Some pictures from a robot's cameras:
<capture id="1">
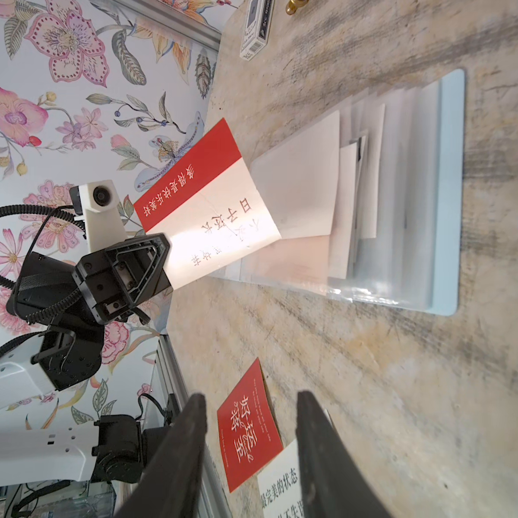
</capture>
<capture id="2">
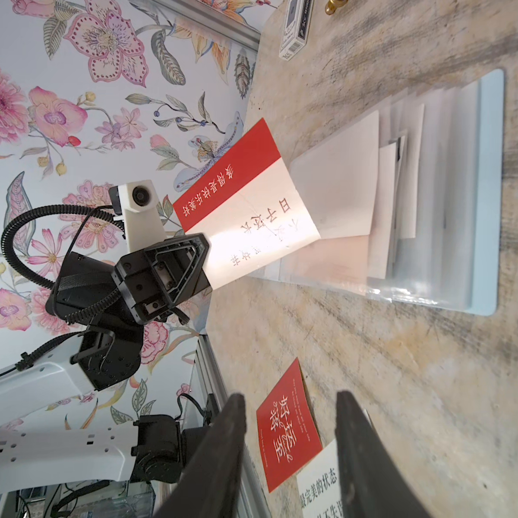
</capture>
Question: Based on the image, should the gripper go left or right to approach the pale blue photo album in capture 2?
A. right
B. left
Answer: A

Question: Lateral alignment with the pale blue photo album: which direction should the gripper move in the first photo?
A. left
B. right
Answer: B

